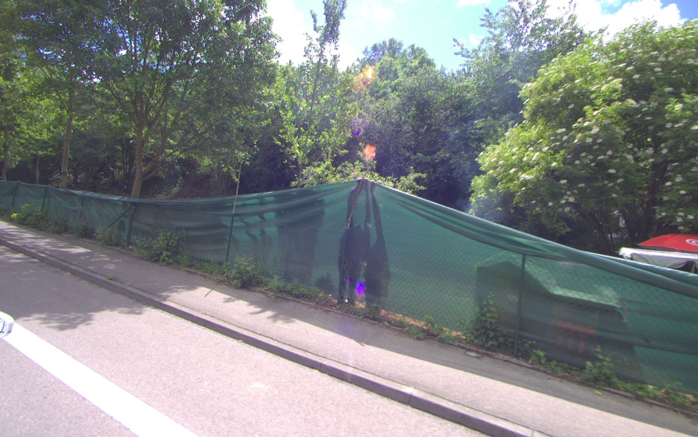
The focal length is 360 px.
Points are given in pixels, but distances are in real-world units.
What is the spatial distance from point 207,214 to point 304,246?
276 centimetres

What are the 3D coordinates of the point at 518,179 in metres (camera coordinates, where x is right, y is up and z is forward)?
(4.04, 1.14, 8.64)

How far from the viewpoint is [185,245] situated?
26.0 ft

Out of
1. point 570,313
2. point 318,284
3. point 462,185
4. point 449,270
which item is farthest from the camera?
point 462,185

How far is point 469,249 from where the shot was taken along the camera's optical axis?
500 cm

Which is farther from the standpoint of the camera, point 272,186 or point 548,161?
point 272,186

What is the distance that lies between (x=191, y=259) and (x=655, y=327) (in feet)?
26.4

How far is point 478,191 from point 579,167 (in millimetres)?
3522

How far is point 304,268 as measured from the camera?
6543 millimetres

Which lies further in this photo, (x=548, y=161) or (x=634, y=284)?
(x=548, y=161)

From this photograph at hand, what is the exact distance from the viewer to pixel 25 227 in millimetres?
11931

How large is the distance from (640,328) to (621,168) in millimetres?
4704

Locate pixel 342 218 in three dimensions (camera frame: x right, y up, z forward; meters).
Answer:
(-0.15, 0.17, 6.20)

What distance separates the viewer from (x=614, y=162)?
24.7 feet

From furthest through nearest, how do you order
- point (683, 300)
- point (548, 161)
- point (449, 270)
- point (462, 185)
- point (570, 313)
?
point (462, 185)
point (548, 161)
point (449, 270)
point (570, 313)
point (683, 300)

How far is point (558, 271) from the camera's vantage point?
440cm

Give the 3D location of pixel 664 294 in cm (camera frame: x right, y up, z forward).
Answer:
(342, -70, 391)

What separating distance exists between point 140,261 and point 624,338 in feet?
29.7

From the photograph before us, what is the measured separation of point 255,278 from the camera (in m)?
6.77

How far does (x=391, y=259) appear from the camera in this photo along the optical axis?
18.4ft

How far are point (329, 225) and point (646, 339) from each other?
4.50 meters

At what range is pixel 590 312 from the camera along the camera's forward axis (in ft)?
14.0

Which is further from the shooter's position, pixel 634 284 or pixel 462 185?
pixel 462 185
